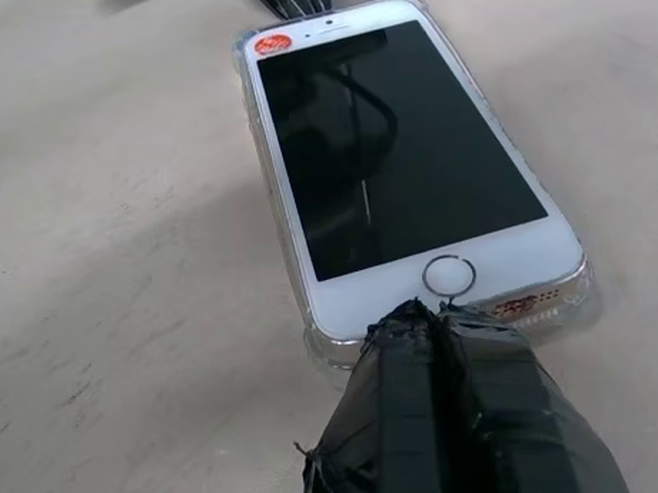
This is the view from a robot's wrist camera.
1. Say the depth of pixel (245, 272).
0.133 m
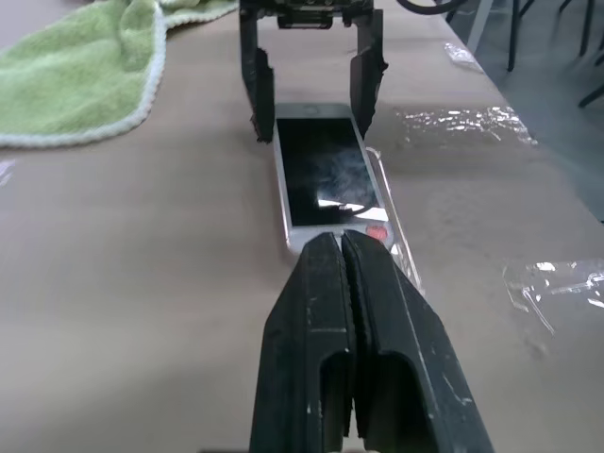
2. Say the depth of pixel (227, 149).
0.237 m
